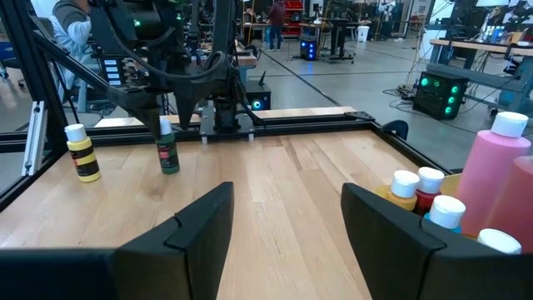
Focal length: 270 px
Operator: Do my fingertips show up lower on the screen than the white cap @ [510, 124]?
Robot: Yes.
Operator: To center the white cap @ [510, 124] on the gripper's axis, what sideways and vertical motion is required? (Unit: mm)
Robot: In the end effector's frame, pointing the fingers straight at the white cap @ [510, 124] calls for a shift of 266 mm right and 26 mm down.
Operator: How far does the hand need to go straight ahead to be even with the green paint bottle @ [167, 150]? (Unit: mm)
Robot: Only counting the approach direction, the green paint bottle @ [167, 150] is forward of the fingertip plane by 352 mm.
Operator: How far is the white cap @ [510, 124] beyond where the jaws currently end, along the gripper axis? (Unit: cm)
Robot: Moving straight along its axis, the tool tip reaches the level of the white cap @ [510, 124] after 19.8 cm.
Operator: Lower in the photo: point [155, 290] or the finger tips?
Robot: Point [155, 290] is lower in the photo.
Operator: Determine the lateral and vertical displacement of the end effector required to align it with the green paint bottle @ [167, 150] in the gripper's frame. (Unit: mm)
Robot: The in-plane displacement from the gripper axis to the green paint bottle @ [167, 150] amounts to 184 mm left and 117 mm down.
